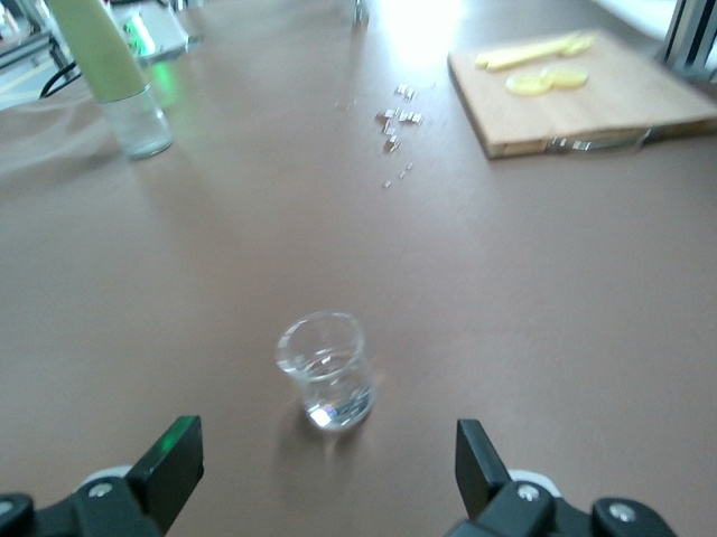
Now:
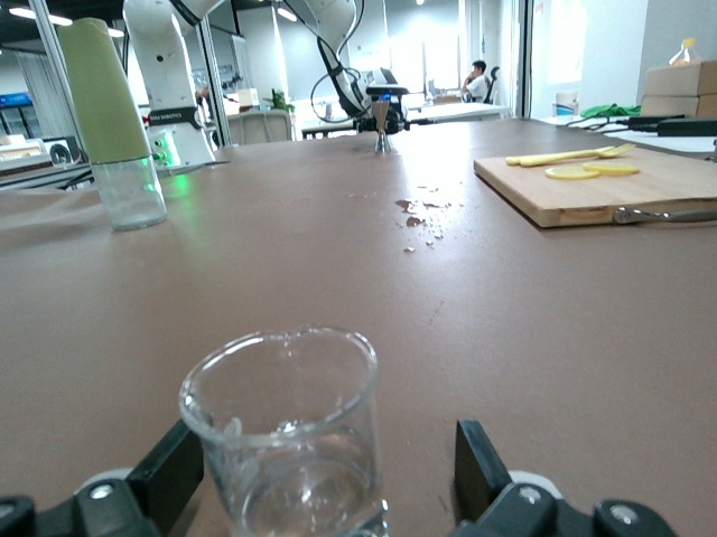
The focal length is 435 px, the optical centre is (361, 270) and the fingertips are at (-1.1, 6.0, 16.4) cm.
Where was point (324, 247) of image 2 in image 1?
[319, 181]
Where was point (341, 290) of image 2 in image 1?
[336, 232]
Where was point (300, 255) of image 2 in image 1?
[301, 191]
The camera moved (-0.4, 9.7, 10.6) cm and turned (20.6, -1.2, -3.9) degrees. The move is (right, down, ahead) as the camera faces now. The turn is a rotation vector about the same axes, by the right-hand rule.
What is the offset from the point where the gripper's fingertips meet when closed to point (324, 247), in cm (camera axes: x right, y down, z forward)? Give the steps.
Match in image 1: (319, 181)
Lens distortion: small
Corrected for the turn = (319, 181) rotated by (-20.6, 1.2, 3.9) degrees = (329, 337)
Parallax in y = 337 - 247 = 90 px
Pixels from centre = 337 - 270 = 67 px
Depth = (focal length × move down - pixels from centre × move ahead) / parallax = (435 × 9.7 - 67 × 10.6) / 90 = (4219.5 - 710.2) / 90 = 3509.3 / 90 = 39.0 cm
Right of the camera = (x - centre x) × depth / focal length = (324 - 361) × 39.0 / 435 = -3.3 cm
Down from the camera = (y - centre y) × depth / focal length = (247 - 270) × 39.0 / 435 = -2.1 cm
From the fingertips = (right, down, depth) - fingertips = (-3.3, -2.1, 39.0) - (-1.1, 6.0, 16.4) = (-2.2, -8.1, 22.6) cm
Is that point where the fingertips would close? no
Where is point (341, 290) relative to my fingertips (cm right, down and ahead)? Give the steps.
Match in image 1: (336, 232)
Lens distortion: small
Corrected for the turn = (336, 232) rotated by (-20.6, 1.2, 3.9) degrees = (342, 390)
Parallax in y = 390 - 290 = 100 px
Pixels from centre = 390 - 270 = 120 px
Depth = (focal length × move down - pixels from centre × move ahead) / parallax = (435 × 9.7 - 120 × 10.6) / 100 = (4219.5 - 1272) / 100 = 2947.5 / 100 = 29.5 cm
Right of the camera = (x - centre x) × depth / focal length = (341 - 361) × 29.5 / 435 = -1.4 cm
Down from the camera = (y - centre y) × depth / focal length = (290 - 270) × 29.5 / 435 = 1.4 cm
From the fingertips = (right, down, depth) - fingertips = (-1.4, 1.4, 29.5) - (-1.1, 6.0, 16.4) = (-0.3, -4.6, 13.1) cm
Is that point where the fingertips would close? no
